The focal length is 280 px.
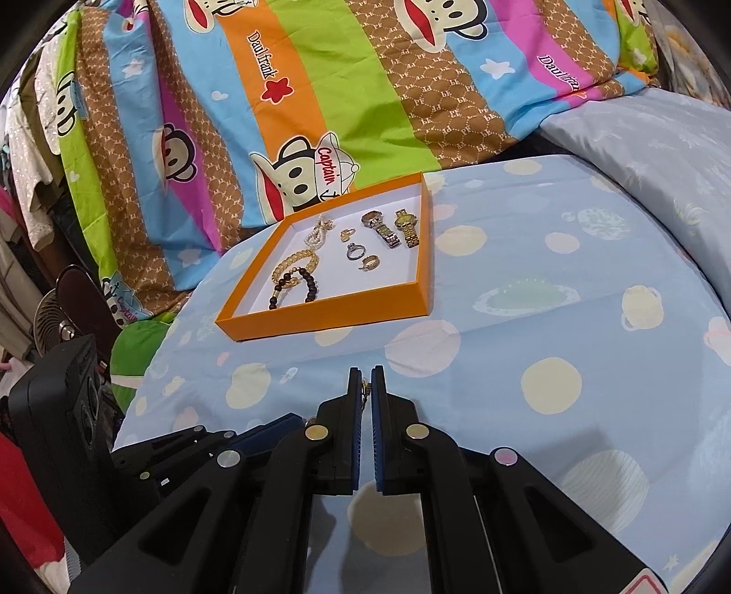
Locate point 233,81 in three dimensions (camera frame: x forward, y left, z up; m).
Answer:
(0.415, 0.292, 0.492)

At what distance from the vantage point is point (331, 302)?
201 mm

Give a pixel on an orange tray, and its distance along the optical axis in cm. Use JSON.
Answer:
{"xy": [329, 306], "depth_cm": 20.5}

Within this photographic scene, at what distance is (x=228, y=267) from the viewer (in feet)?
1.461

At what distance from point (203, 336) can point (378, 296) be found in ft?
0.859

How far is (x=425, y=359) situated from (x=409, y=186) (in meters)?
0.238

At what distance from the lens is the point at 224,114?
44.1cm

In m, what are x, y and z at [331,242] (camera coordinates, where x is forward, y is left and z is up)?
(0.336, 0.044, 0.079)

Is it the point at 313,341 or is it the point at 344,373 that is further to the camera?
the point at 313,341

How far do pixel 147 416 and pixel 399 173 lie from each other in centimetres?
53.0

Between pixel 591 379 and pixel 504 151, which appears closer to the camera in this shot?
pixel 591 379

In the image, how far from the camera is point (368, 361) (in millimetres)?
190

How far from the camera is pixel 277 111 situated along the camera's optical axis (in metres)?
0.448

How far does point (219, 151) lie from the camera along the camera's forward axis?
0.529 m

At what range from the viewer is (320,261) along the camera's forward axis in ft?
1.028

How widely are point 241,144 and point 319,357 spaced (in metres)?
0.504

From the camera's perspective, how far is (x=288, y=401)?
19.3cm

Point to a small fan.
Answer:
(55, 325)

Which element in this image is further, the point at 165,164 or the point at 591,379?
the point at 165,164
